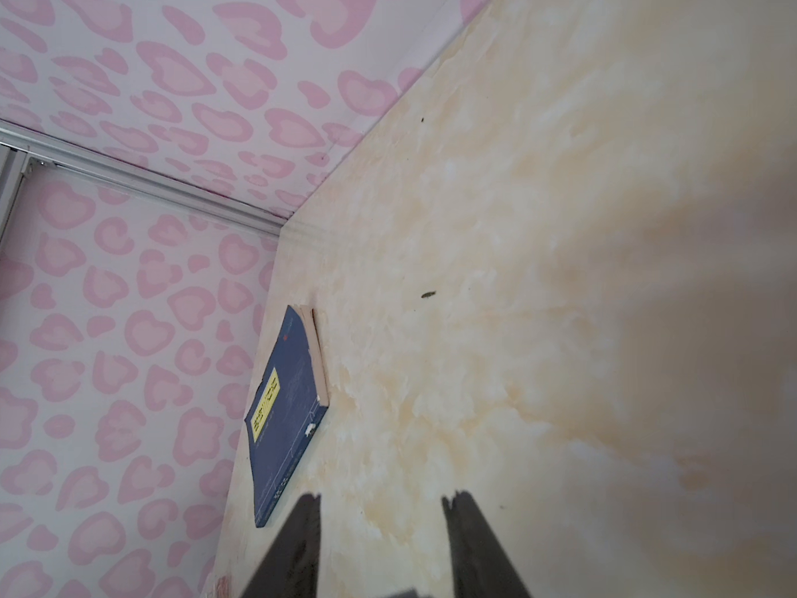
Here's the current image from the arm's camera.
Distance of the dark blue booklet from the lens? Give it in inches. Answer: 15.2 inches
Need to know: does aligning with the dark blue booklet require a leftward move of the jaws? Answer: yes
